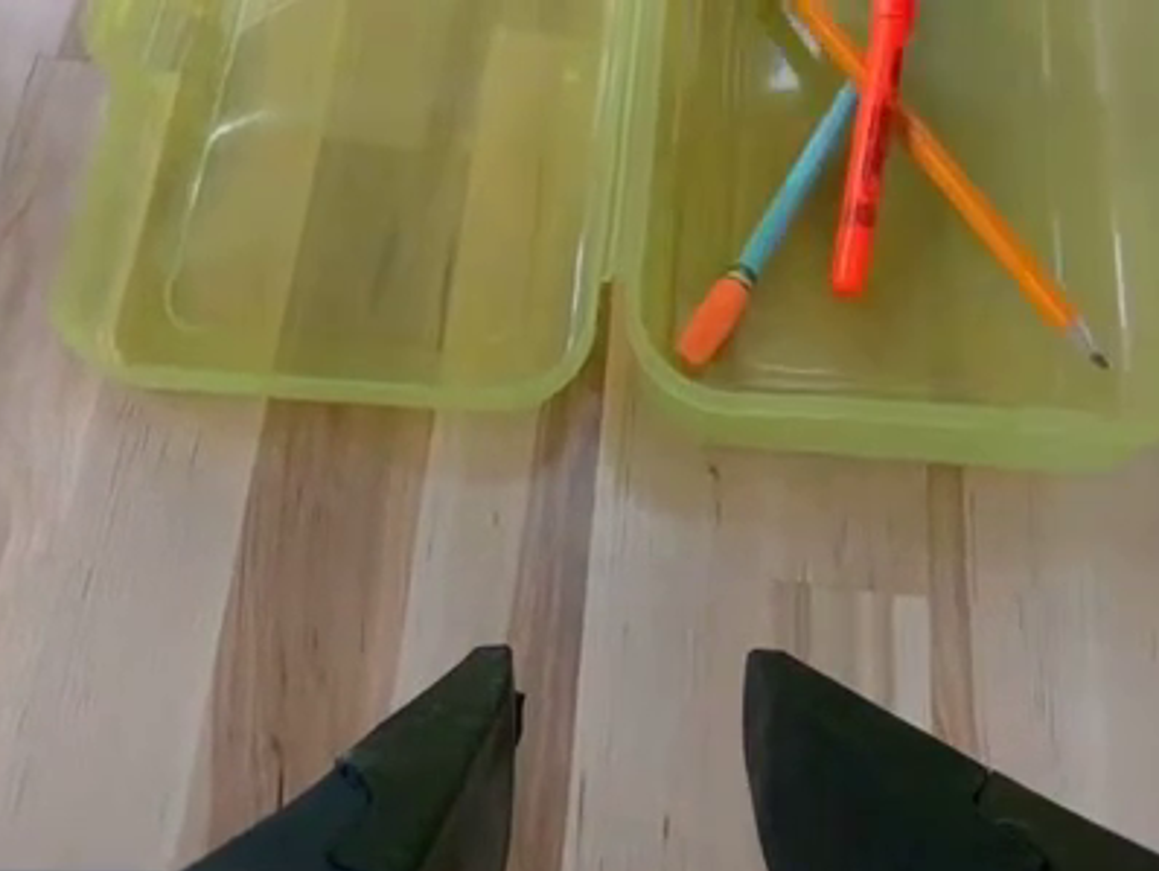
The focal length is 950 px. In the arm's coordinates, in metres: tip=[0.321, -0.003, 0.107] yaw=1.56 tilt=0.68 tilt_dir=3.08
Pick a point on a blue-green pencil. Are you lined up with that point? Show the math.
Blue-green pencil: pixel (764, 246)
Going straight down, the gripper lands at: (585, 778)
Gap right in the picture ≈ 0.049 m
Gap up in the picture ≈ 0.141 m
Picture right, in the arm's axes = (cos(yaw), sin(yaw)) = (cos(1.56), sin(1.56)) = (0.011, 1.000)
Picture up, in the arm's axes = (-sin(yaw), cos(yaw)) = (-1.000, 0.011)
Move = gap right × picture right + gap up × picture up = 0.049 × (0.011, 1.000) + 0.141 × (-1.000, 0.011) = (-0.140, 0.051) m
Goal = tip + move = (0.321, -0.003) + (-0.140, 0.051) = (0.181, 0.048) m
Length of the move = √((-0.140)² + 0.051²) = 0.149 m
Lined up (within 0.02 m)? 0.149 ≥ 0.02, so no
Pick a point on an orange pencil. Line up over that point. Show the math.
Orange pencil: pixel (968, 211)
Going straight down, the gripper lands at: (585, 778)
Gap right in the picture ≈ 0.106 m
Gap up in the picture ≈ 0.151 m
Picture right, in the arm's axes = (cos(yaw), sin(yaw)) = (cos(1.56), sin(1.56)) = (0.011, 1.000)
Picture up, in the arm's axes = (-sin(yaw), cos(yaw)) = (-1.000, 0.011)
Move = gap right × picture right + gap up × picture up = 0.106 × (0.011, 1.000) + 0.151 × (-1.000, 0.011) = (-0.150, 0.108) m
Goal = tip + move = (0.321, -0.003) + (-0.150, 0.108) = (0.171, 0.105) m
Length of the move = √((-0.150)² + 0.108²) = 0.185 m
Lined up before the move (within 0.02 m)? 0.185 ≥ 0.02, so no
